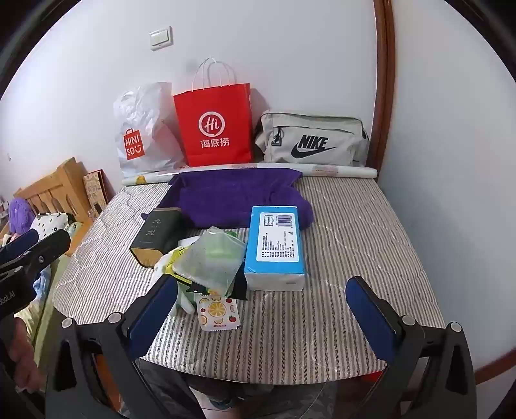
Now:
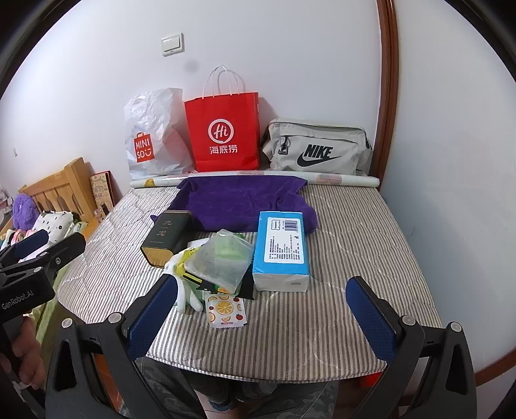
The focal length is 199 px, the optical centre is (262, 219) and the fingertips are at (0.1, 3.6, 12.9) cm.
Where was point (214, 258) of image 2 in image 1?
[204, 258]
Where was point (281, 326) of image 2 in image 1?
[276, 327]
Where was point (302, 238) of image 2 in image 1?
[296, 233]
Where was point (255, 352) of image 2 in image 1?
[250, 355]
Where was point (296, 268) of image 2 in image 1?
[291, 266]
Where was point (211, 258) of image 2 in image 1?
[201, 258]
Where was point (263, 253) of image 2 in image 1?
[256, 251]
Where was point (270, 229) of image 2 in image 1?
[263, 225]
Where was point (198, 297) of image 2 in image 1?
[189, 299]
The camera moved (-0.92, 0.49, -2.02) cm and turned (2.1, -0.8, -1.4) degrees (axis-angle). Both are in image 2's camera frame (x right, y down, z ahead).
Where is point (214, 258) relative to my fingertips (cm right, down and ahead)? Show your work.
In image 1: (204, 258)
Lens distortion: small
Corrected for the turn = (204, 258) rotated by (-2.1, 0.8, 1.4) degrees = (206, 264)
Shift in x = 206 − 214 = -8 px, too small to triangulate
Estimated depth ≈ 30.1 cm
Right of the camera ≈ -7.5 cm
Down from the camera ≈ 6.2 cm
From the fingertips = (right, down, depth) − fingertips = (-7.5, 6.2, 30.1) − (0.1, 3.6, 12.9) = (-7.6, 2.6, 17.2) cm
Would the fingertips close on that exact spot? no
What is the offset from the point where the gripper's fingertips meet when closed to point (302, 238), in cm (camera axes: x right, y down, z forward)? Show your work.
In image 1: (296, 233)
Lens distortion: small
Corrected for the turn = (296, 233) rotated by (-2.1, 0.8, 1.4) degrees = (299, 241)
Shift in x = 299 − 302 = -3 px, too small to triangulate
Estimated depth ≈ 35.2 cm
Right of the camera = (x − centre x) × depth / focal length = (302 − 262) × 35.2 / 199 = 7.1 cm
Down from the camera = (y − centre y) × depth / focal length = (238 − 219) × 35.2 / 199 = 3.4 cm
From the fingertips = (right, down, depth) − fingertips = (7.1, 3.4, 35.2) − (0.1, 3.6, 12.9) = (7.0, -0.2, 22.3) cm
Would the fingertips close on that exact spot? no
